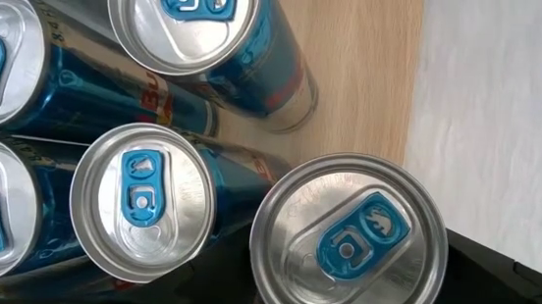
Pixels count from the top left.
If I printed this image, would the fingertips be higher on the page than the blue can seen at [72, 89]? No.
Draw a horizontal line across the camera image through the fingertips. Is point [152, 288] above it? No.
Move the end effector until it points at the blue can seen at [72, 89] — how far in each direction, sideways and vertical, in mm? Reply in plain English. 91 millimetres left and 48 millimetres up.
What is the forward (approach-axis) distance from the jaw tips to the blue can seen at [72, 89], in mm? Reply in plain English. 16 millimetres more.
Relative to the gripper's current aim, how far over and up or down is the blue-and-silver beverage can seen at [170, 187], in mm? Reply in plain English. 46 millimetres left and 25 millimetres up.
